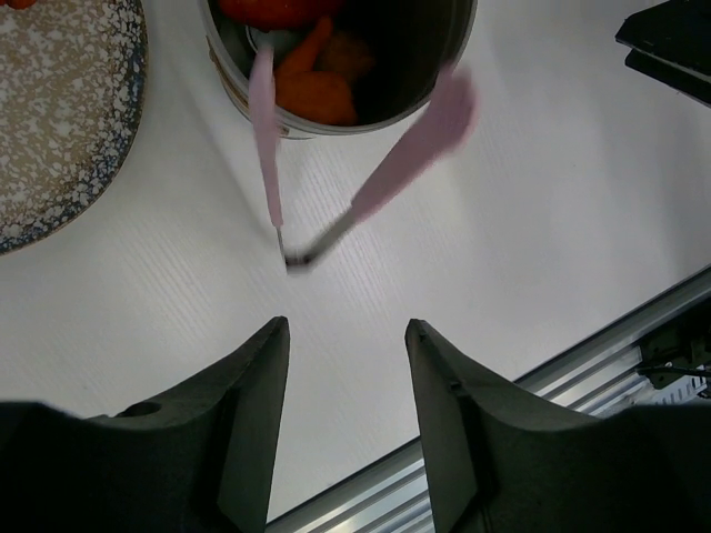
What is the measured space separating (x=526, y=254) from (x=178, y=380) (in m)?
0.313

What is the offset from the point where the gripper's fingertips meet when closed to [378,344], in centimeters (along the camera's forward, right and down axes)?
(22.6, 2.0, 4.5)

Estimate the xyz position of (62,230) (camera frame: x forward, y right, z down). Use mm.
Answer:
(288, -198, -27)

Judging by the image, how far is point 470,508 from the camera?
0.074 m

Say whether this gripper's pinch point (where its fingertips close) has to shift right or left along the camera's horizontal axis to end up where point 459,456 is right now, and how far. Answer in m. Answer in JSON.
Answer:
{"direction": "right", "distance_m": 0.021}

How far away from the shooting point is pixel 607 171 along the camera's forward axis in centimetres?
38.7

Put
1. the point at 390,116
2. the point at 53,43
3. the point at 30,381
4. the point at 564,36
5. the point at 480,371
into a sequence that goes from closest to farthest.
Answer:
the point at 480,371
the point at 390,116
the point at 53,43
the point at 30,381
the point at 564,36

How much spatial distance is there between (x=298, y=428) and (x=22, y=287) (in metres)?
0.233

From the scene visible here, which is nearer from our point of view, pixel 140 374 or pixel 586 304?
pixel 140 374

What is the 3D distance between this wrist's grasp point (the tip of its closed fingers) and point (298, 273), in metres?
0.196

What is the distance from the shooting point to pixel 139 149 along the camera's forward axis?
0.287 metres

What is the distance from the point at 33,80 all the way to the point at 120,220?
0.094 meters

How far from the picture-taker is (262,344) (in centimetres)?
11.2

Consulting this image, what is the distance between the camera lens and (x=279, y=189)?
318 millimetres

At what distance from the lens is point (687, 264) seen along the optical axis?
0.443 m

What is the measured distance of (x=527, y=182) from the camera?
0.369 m

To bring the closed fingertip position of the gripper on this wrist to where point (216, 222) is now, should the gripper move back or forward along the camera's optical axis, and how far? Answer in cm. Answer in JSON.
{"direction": "forward", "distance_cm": 16.3}

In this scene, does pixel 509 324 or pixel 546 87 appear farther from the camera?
pixel 509 324

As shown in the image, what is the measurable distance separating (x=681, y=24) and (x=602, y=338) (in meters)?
0.307

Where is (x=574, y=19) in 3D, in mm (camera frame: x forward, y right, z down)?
(340, 173, -200)

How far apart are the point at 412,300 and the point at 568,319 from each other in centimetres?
16.8

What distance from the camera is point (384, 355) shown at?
38.0 centimetres

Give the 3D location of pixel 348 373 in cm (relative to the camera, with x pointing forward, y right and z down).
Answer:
(37.5, -0.8, 8.9)

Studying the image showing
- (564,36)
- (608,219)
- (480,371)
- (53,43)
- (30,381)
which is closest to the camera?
(480,371)

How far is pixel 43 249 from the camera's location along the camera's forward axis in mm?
288

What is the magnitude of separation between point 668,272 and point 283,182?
0.397 m

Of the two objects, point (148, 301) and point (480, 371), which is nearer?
point (480, 371)
